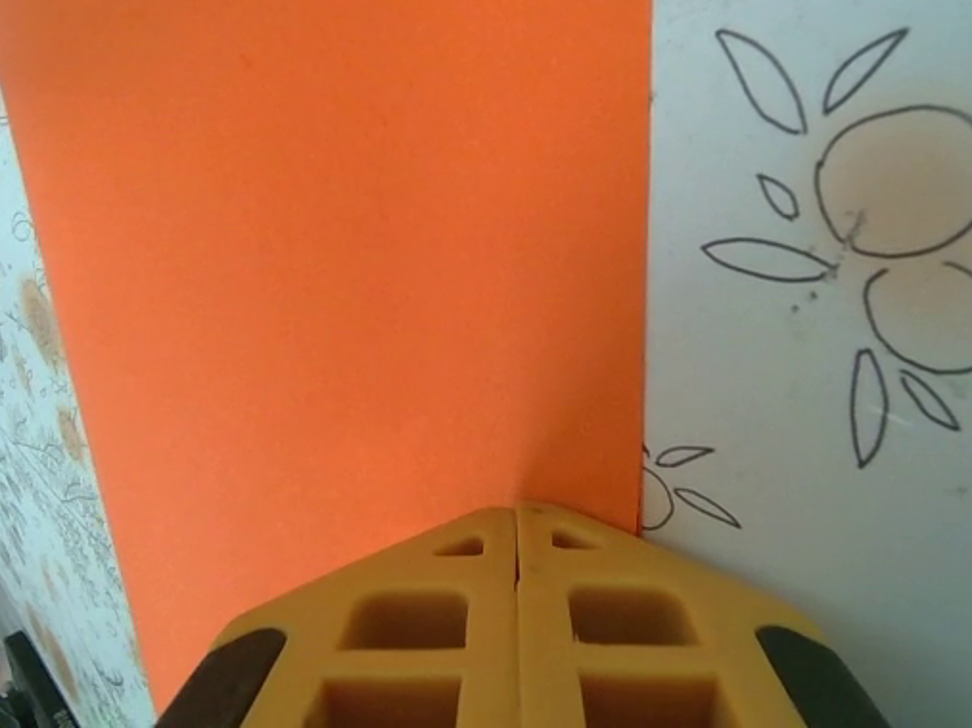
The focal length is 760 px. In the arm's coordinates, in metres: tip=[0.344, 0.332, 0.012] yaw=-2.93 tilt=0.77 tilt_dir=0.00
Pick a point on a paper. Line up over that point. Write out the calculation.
Paper: pixel (324, 154)
Where the gripper would land: (522, 540)
Error right in the image ≈ -0.032 m
Error up in the image ≈ 0.045 m
Image right, in the arm's axes = (cos(yaw), sin(yaw)) = (cos(-2.93), sin(-2.93)) = (-0.978, -0.210)
Image up, in the arm's axes = (-sin(yaw), cos(yaw)) = (0.210, -0.978)
Move = error right × image right + error up × image up = -0.032 × (-0.978, -0.210) + 0.045 × (0.210, -0.978) = (0.041, -0.037) m
Target = tip + move = (0.344, 0.332) + (0.041, -0.037) = (0.385, 0.295) m
Distance to move = √(0.041² + (-0.037)²) = 0.055 m
Lined up already (within 0.02 m)? 0.055 ≥ 0.02, so no
